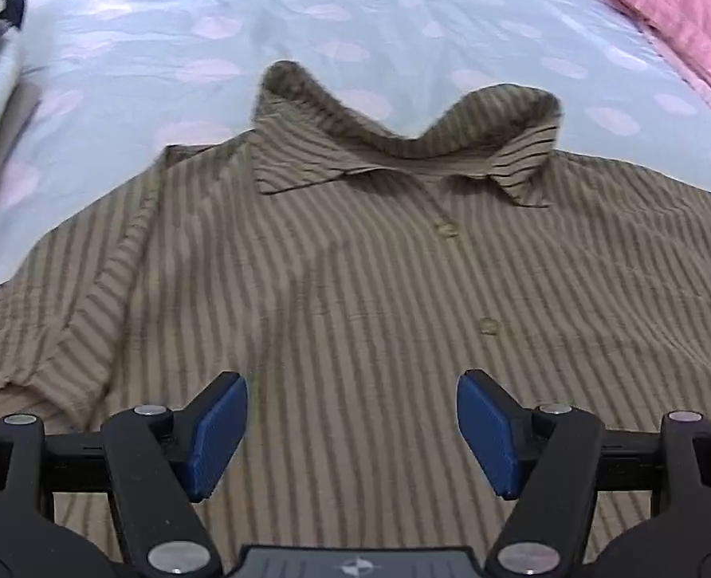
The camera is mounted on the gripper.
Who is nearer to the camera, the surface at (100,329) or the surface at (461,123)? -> the surface at (100,329)
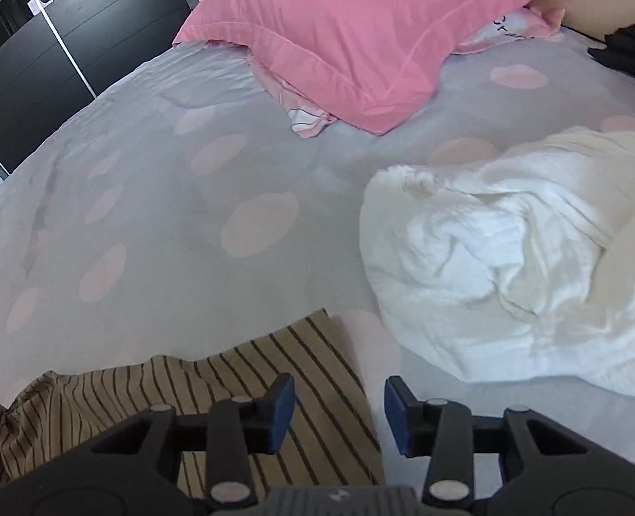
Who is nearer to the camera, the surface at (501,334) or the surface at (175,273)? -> the surface at (501,334)
